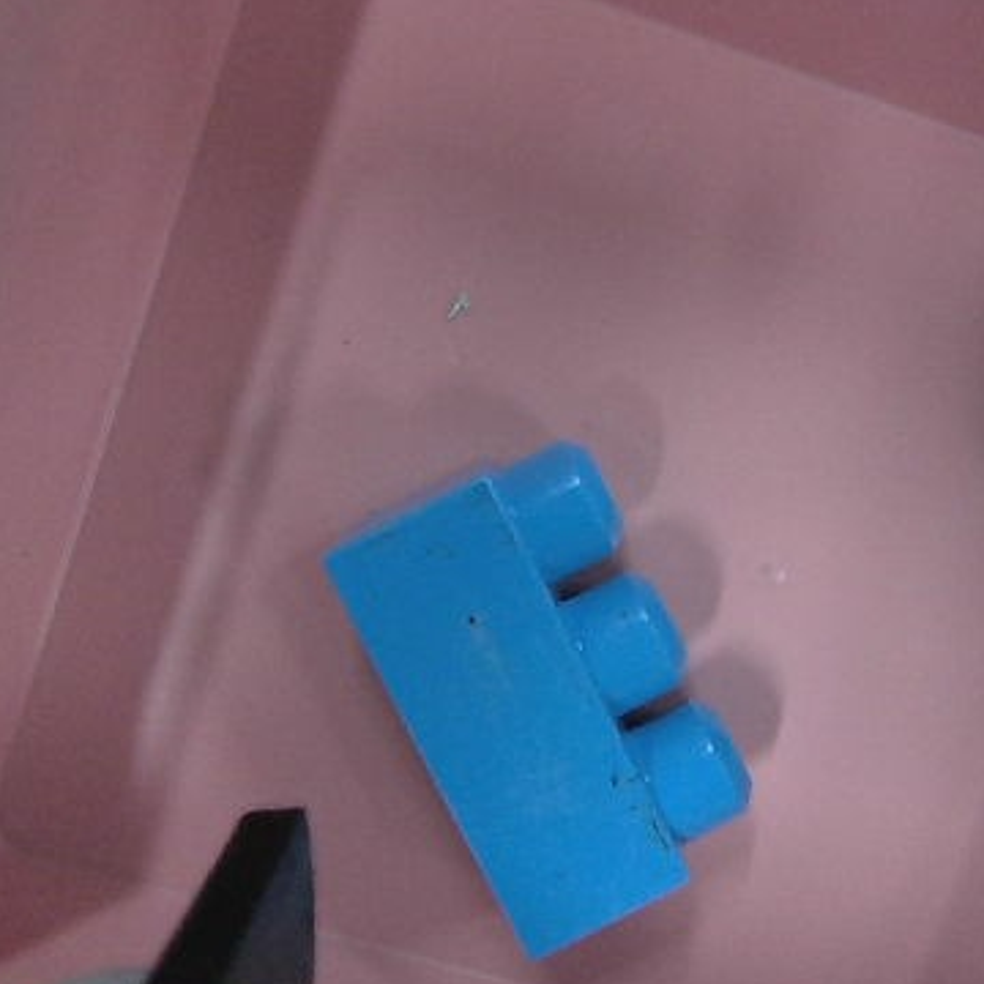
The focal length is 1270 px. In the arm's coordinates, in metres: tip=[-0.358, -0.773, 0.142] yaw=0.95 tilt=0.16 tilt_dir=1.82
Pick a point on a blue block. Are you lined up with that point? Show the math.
Blue block: pixel (512, 679)
Spot straight below the gripper: (621, 651)
Offset right in the picture ≈ -0.023 m
Offset up in the picture ≈ -0.004 m
Picture right, in the arm's axes = (cos(yaw), sin(yaw)) = (cos(0.95), sin(0.95)) = (0.582, 0.813)
Picture up, in the arm's axes = (-sin(yaw), cos(yaw)) = (-0.813, 0.582)
Move = offset right × picture right + offset up × picture up = -0.023 × (0.582, 0.813) + (-0.004) × (-0.813, 0.582) = (-0.010, -0.021) m
Goal = tip + move = (-0.358, -0.773) + (-0.010, -0.021) = (-0.368, -0.794) m
Distance to move = √((-0.010)² + (-0.021)²) = 0.023 m
Lined up (within 0.02 m)? 0.023 ≥ 0.02, so no
